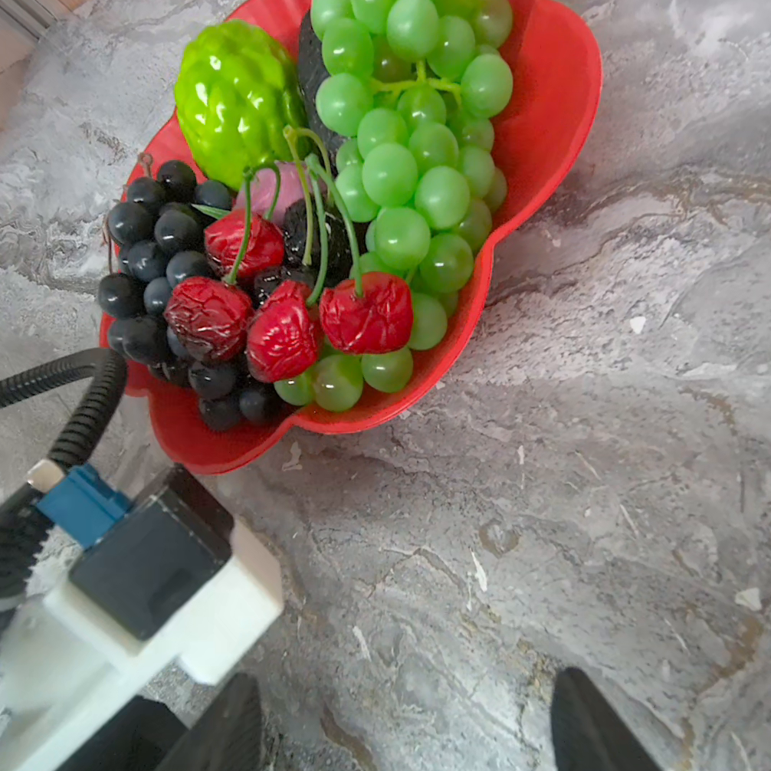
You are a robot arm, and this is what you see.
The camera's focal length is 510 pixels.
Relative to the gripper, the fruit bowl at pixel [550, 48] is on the right.
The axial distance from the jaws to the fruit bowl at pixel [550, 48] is 147 millimeters.
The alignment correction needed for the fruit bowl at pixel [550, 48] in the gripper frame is 54 millimeters to the right and 111 millimeters up.
